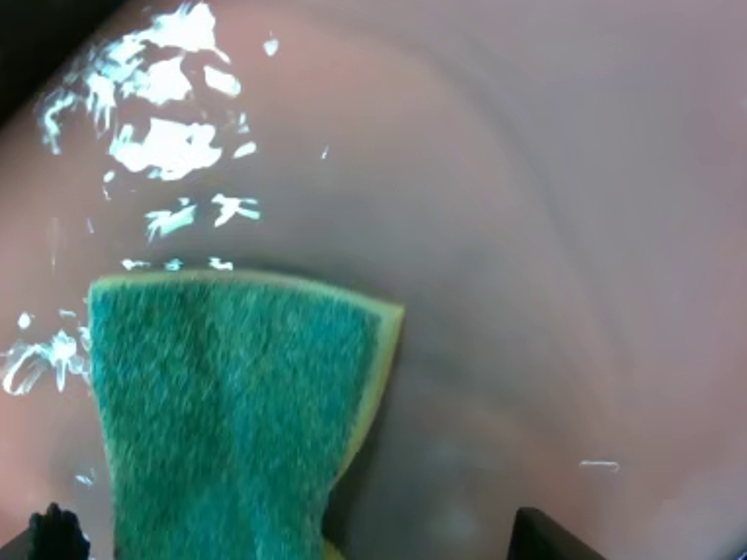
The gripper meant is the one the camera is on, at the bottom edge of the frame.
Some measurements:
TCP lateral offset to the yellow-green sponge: left 9 mm
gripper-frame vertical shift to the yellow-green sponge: up 15 mm
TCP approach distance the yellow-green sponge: 32 mm
